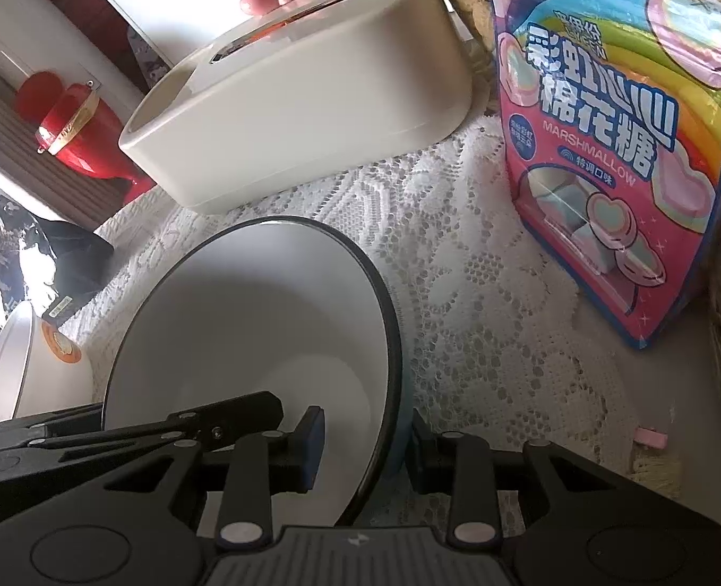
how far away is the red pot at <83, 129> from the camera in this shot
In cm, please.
100.8 cm
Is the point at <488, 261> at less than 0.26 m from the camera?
yes
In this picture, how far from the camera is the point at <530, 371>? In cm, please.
15.1 cm
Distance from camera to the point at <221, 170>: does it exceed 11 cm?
yes
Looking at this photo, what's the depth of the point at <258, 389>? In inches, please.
6.3 in
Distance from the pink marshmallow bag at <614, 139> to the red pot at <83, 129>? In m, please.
1.446 m
